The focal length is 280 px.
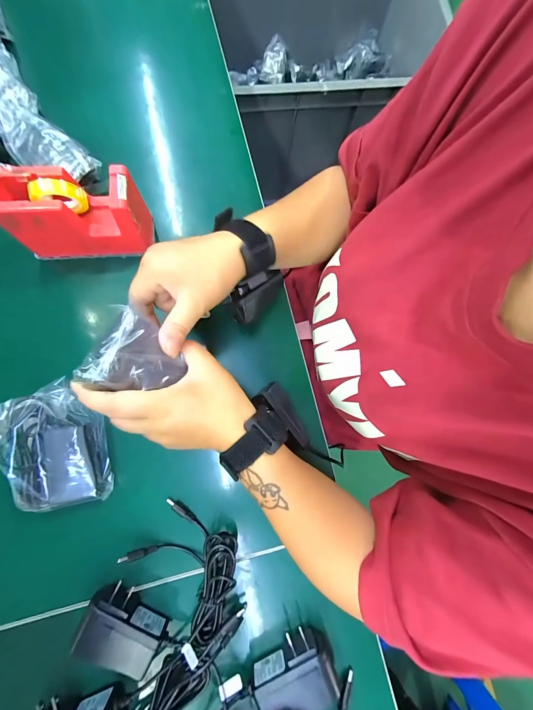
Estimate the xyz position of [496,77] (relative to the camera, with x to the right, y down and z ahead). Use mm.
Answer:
(118, -142, 152)

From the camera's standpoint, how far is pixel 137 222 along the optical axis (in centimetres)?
28.7

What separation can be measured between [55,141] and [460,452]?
0.487 metres

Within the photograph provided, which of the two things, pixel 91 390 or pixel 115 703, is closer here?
pixel 91 390

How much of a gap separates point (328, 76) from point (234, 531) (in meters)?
1.124

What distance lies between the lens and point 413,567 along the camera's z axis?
18.8 cm

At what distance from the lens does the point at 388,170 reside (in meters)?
0.222

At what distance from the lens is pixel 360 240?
0.758 ft

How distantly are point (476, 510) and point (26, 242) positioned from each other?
457 millimetres

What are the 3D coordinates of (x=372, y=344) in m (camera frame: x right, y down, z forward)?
(0.090, -0.009, 0.241)

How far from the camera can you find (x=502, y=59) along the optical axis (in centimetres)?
14.9

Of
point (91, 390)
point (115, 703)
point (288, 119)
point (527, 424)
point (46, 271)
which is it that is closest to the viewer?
point (527, 424)

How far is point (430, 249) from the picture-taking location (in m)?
0.190

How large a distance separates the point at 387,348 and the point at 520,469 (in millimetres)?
109

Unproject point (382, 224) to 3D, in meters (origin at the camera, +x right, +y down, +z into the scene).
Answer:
(0.085, -0.095, 0.213)

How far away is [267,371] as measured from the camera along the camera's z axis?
0.331 m

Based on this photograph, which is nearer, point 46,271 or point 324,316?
point 324,316

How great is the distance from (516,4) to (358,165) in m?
0.124

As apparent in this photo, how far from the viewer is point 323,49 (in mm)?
968

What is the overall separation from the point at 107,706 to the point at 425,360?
1.239 feet

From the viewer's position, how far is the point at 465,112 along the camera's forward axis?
16.8cm

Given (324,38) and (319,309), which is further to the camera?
(324,38)

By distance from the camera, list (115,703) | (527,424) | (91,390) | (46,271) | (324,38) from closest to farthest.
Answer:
(527,424) < (91,390) < (115,703) < (46,271) < (324,38)
